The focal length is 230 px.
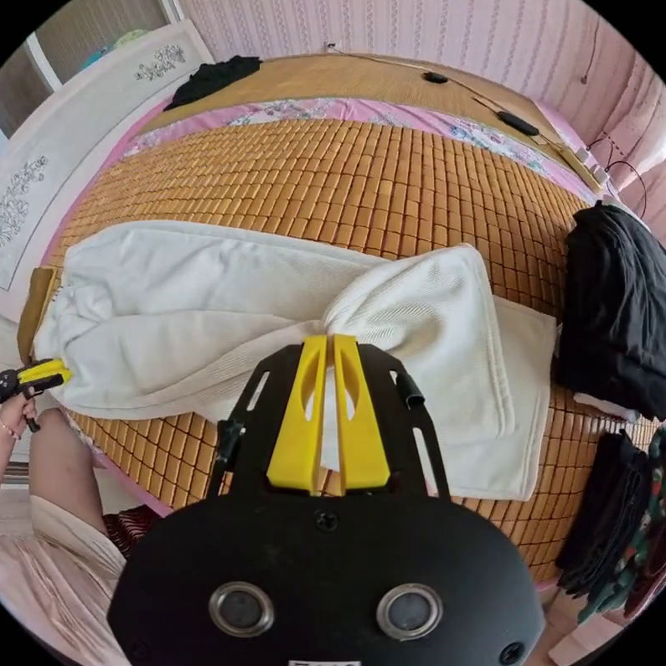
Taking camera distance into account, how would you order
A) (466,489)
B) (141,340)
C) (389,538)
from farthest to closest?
1. (141,340)
2. (466,489)
3. (389,538)

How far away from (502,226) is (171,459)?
0.656 metres

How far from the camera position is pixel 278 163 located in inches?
16.02

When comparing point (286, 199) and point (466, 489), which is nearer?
point (466, 489)

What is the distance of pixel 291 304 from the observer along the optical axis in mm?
299

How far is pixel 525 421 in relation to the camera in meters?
0.229

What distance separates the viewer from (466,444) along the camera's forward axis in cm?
23.2

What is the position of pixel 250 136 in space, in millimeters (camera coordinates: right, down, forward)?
(-209, -509, 465)

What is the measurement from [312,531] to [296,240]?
1.112 feet

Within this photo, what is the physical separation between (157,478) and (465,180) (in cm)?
75.1

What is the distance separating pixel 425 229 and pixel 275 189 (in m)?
0.278

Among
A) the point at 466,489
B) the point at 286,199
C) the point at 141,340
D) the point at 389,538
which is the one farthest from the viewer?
the point at 286,199

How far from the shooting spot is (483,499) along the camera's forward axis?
0.714 ft

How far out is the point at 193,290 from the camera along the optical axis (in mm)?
318

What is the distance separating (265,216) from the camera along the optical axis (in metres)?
0.369

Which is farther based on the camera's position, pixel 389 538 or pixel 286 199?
pixel 286 199

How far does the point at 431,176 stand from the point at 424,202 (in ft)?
0.276

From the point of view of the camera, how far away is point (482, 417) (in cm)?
23.2

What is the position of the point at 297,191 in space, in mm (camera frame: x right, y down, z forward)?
(-62, -254, 378)

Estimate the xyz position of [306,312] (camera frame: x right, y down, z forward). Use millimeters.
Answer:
(-34, -25, 293)

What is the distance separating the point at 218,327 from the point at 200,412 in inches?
4.41

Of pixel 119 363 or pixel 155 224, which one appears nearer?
pixel 119 363

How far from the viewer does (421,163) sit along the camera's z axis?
1.276 feet
